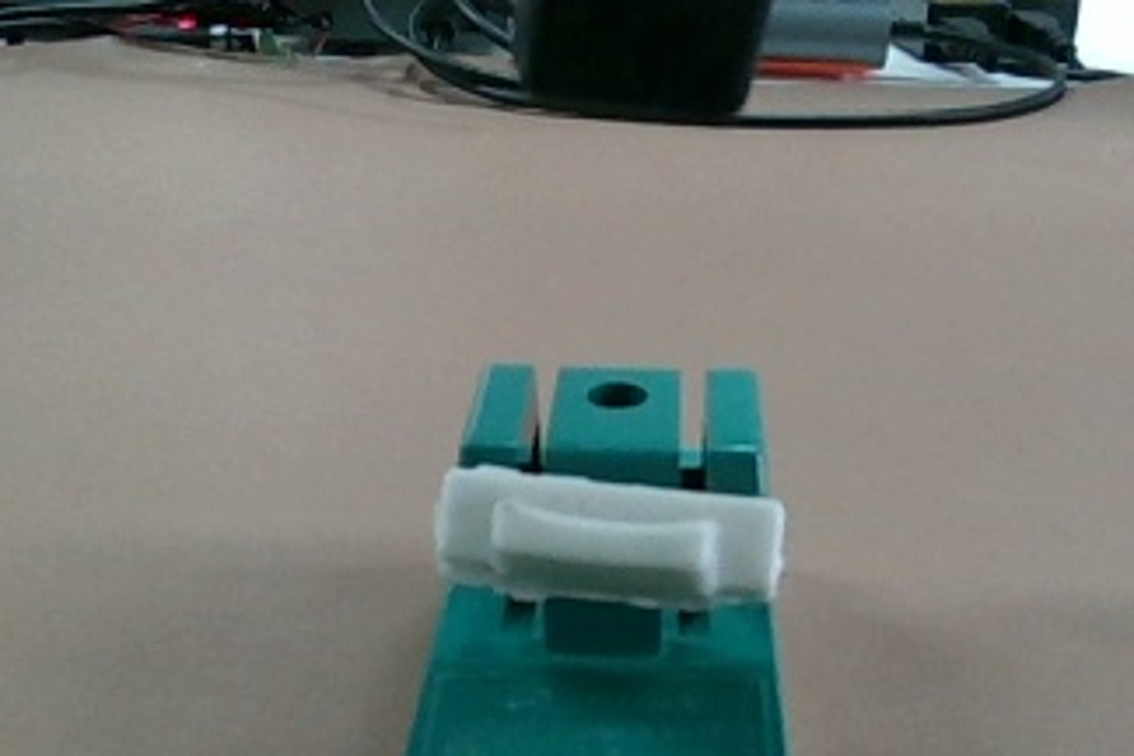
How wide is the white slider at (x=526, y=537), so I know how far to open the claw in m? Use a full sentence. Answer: Measured across, the white slider at (x=526, y=537) comes to 0.013 m.
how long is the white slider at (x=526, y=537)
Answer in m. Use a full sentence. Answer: Measured end to end, the white slider at (x=526, y=537) is approximately 0.038 m.
